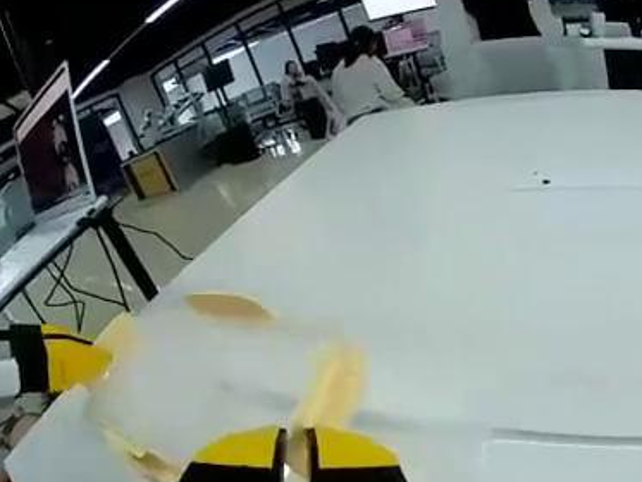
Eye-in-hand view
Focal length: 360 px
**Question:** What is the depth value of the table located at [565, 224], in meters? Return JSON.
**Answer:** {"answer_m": 0.316}

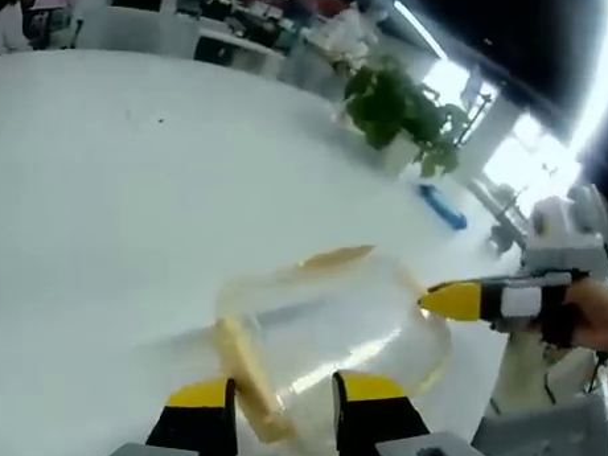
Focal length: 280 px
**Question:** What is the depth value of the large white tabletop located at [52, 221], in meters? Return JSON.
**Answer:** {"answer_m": 0.189}

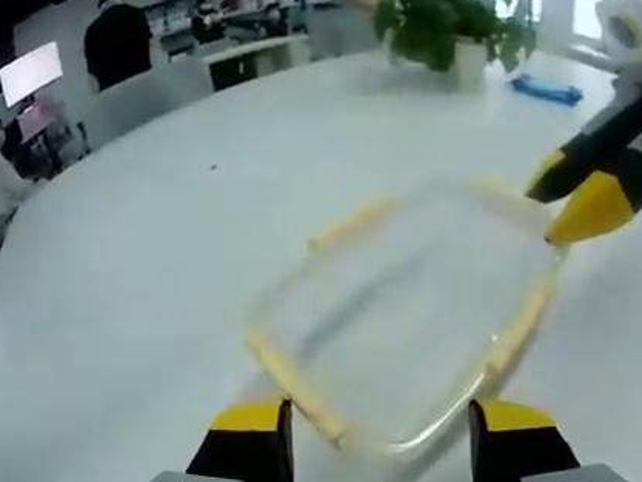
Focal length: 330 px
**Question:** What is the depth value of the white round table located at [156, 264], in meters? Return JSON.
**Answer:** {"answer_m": 0.352}

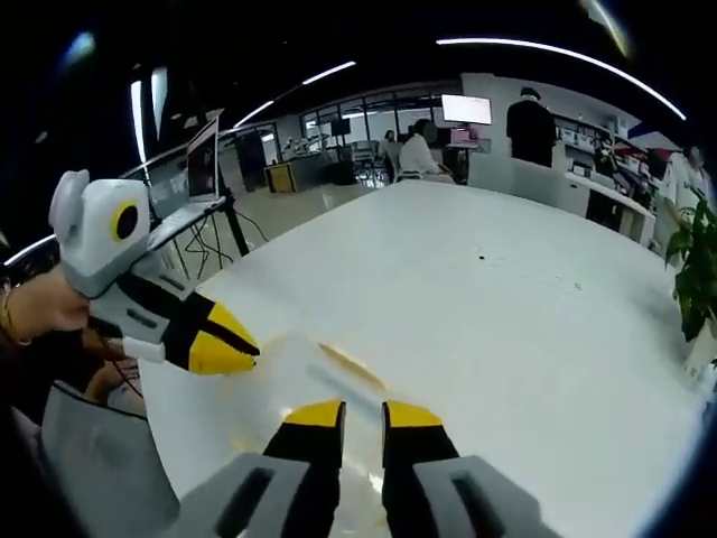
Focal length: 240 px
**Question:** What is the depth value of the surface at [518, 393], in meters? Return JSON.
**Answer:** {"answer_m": 0.191}

